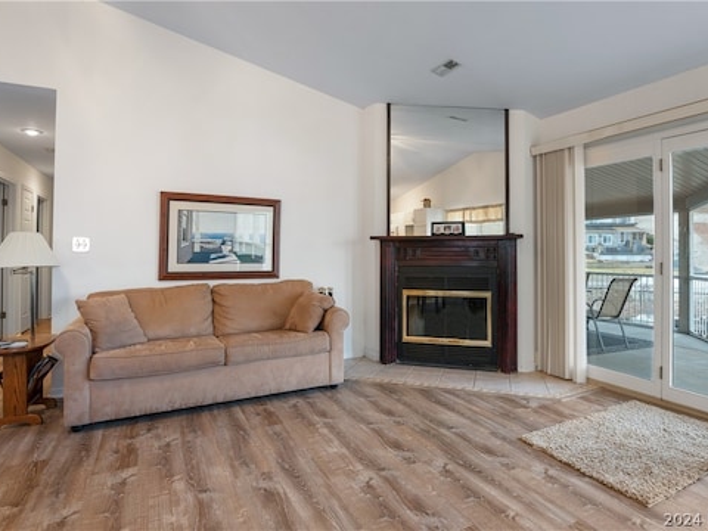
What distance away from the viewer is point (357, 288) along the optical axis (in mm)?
4459

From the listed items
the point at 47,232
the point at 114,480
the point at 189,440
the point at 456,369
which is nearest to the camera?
the point at 114,480

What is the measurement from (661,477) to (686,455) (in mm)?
387

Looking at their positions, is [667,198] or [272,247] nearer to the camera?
[667,198]

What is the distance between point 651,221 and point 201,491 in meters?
3.50

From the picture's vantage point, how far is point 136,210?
3.61 m

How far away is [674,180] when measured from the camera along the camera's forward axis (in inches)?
117

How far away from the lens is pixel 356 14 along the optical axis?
2985mm

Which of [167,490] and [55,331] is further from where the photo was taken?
[55,331]

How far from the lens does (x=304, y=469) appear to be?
220cm

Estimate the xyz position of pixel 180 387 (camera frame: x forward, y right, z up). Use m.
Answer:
(2.98, -1.19, -0.84)

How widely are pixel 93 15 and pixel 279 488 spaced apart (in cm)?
376

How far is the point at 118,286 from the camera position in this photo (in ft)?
11.7

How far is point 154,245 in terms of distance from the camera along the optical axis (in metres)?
3.68

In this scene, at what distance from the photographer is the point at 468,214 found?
13.2 ft

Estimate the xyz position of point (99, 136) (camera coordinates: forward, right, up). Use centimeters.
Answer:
(348, -202, 103)

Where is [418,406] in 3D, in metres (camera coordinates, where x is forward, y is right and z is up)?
(3.07, 0.48, -1.04)

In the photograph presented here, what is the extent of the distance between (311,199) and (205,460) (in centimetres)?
265

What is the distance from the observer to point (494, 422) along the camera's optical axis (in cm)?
274

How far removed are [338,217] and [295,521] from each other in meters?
3.07

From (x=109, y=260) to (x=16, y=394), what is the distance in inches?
44.8

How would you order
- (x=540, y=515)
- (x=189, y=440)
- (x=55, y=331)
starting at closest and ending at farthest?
(x=540, y=515)
(x=189, y=440)
(x=55, y=331)

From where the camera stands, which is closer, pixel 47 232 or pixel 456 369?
pixel 456 369
